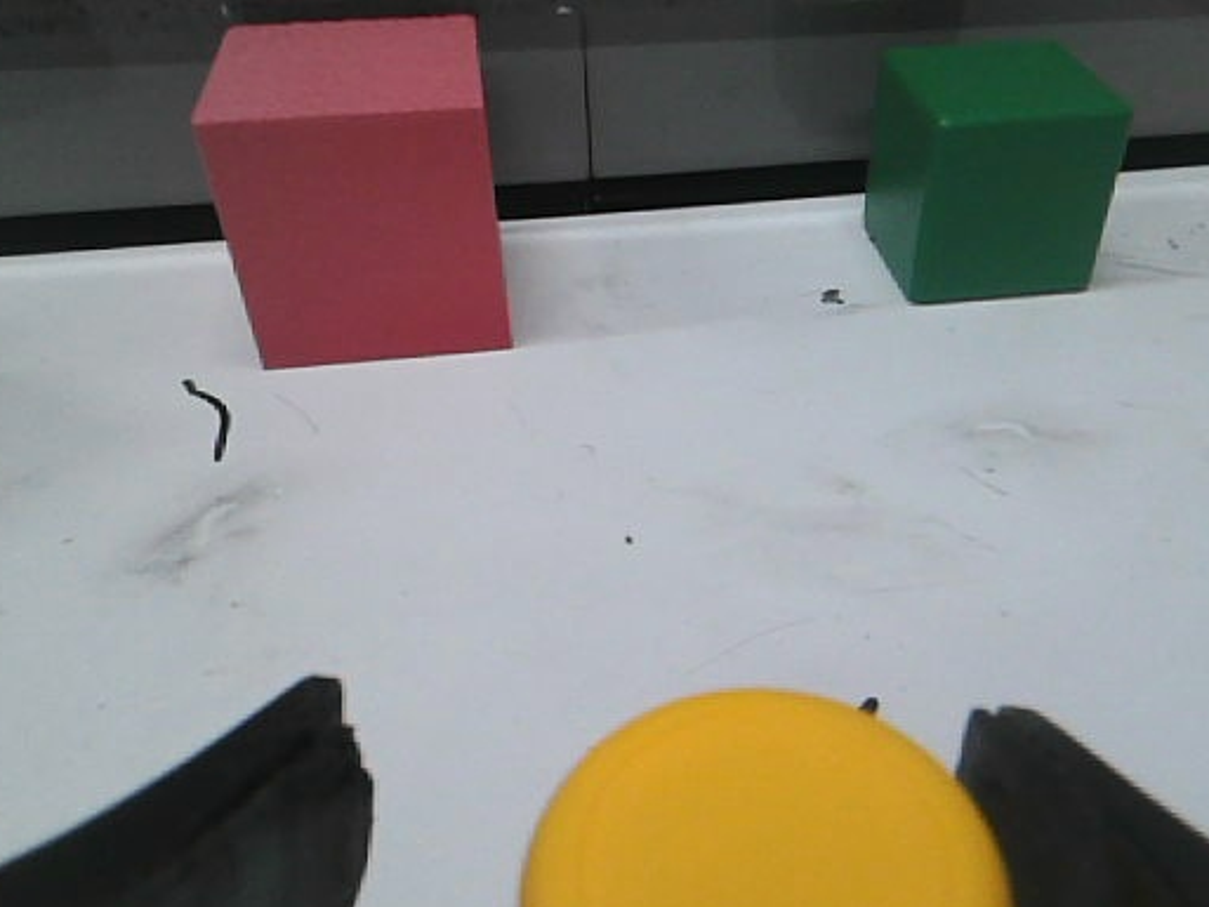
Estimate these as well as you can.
Trimming the picture from its right side, which would disappear sooner: the pink cube near [342, 130] or the green cube near [998, 135]?

the green cube

After rotating the image a quarter turn to the right, would the green cube near [998, 135] sit above or below the pink cube near [342, 130]?

below

